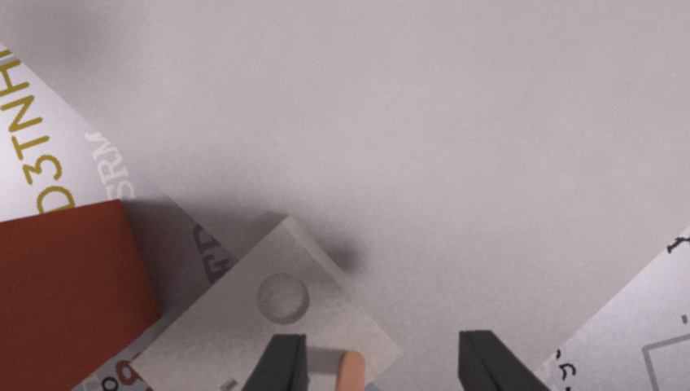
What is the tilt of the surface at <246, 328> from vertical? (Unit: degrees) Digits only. 90
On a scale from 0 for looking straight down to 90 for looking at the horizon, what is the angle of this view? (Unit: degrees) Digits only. 7
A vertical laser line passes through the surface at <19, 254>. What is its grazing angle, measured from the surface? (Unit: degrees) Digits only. 0
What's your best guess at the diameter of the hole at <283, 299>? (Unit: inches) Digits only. 0.8
